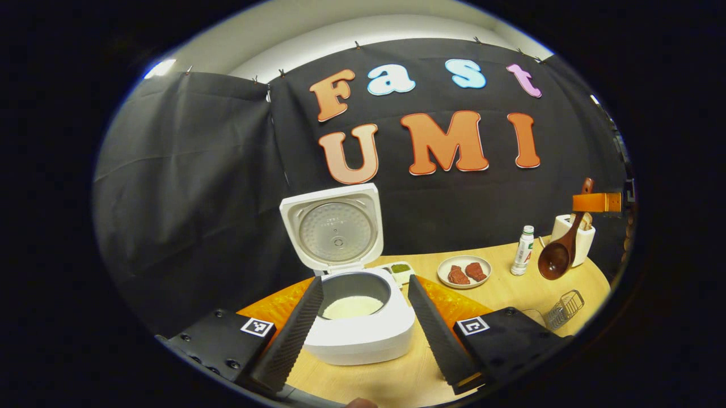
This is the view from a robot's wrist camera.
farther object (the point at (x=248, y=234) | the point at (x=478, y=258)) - the point at (x=248, y=234)
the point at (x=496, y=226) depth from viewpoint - 64.4cm
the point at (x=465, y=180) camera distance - 65.9cm
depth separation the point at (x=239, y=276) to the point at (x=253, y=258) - 10.5cm
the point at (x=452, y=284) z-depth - 46.7cm
